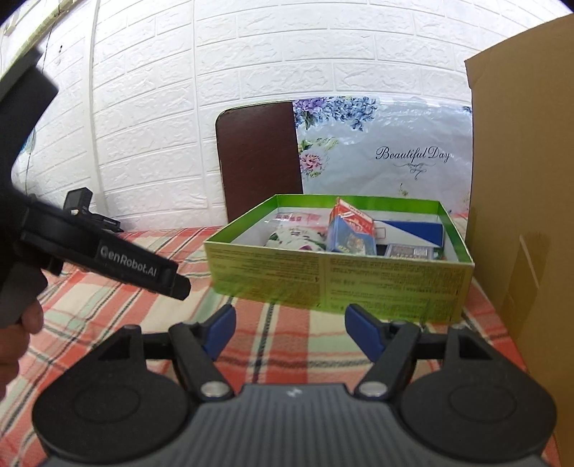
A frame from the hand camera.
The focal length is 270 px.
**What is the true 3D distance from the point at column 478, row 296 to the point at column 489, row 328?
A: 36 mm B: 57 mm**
B

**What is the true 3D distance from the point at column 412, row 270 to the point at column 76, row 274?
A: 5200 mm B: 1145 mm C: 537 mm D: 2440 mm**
C

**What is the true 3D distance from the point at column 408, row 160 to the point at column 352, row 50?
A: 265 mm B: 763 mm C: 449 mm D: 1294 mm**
A

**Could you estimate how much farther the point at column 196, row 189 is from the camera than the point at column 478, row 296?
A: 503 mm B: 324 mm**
B

